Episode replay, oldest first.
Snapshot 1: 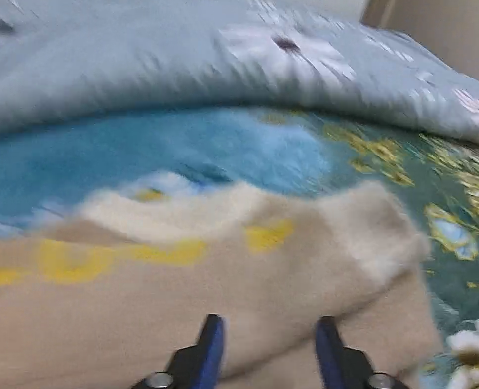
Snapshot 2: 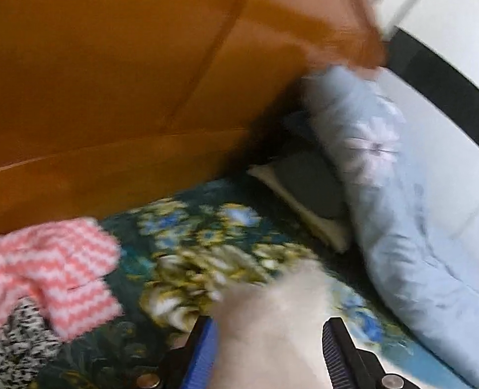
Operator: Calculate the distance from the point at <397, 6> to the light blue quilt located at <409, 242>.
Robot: Approximately 1.525m
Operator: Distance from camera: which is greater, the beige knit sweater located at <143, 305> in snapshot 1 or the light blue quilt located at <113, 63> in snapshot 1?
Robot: The light blue quilt
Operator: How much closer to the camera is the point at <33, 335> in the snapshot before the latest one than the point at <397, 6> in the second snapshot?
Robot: 1.181m
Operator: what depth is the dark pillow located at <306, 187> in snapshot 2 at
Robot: Approximately 0.606m
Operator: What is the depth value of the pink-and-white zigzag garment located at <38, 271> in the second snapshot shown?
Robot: Approximately 0.212m
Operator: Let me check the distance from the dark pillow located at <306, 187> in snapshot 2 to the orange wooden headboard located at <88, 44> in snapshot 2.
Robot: Approximately 0.495m
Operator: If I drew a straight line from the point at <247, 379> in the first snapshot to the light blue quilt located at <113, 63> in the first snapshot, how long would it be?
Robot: Approximately 0.391m
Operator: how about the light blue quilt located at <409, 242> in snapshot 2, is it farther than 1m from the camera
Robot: Nope
